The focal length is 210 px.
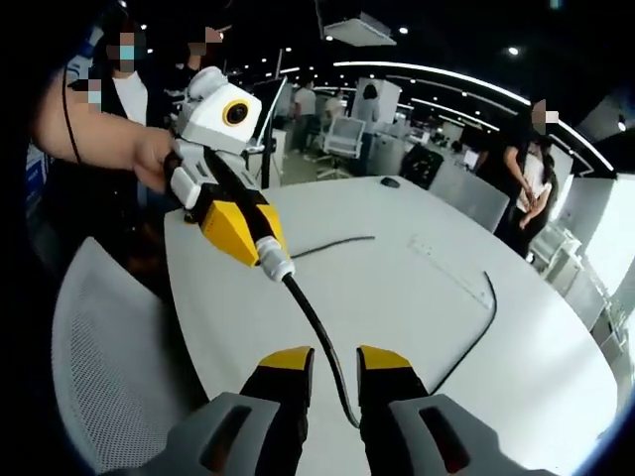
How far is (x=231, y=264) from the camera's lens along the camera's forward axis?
0.383m

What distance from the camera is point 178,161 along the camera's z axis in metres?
0.132

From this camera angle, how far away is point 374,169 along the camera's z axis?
135.50 inches

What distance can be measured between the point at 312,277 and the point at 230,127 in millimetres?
300

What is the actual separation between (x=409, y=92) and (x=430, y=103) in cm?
58.6

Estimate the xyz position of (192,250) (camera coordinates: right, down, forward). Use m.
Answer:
(-0.289, 0.008, 0.387)

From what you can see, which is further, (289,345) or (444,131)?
(444,131)

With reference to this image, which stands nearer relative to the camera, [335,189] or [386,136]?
[335,189]

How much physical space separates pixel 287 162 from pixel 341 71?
3102 millimetres

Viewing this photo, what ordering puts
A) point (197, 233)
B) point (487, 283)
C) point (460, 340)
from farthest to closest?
1. point (487, 283)
2. point (197, 233)
3. point (460, 340)

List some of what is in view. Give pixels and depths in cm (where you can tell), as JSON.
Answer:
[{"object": "cable", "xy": [313, 316]}, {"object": "gland", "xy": [279, 266], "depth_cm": 13.2}]

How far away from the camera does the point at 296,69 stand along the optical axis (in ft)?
12.773

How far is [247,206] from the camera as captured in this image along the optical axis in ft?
0.512

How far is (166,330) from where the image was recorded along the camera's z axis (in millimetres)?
259

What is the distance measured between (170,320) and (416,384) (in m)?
0.396

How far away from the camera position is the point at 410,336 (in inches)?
12.84

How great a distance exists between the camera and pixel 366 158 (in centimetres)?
335.8

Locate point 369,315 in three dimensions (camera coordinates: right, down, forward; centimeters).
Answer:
(7.5, 12.2, 35.2)
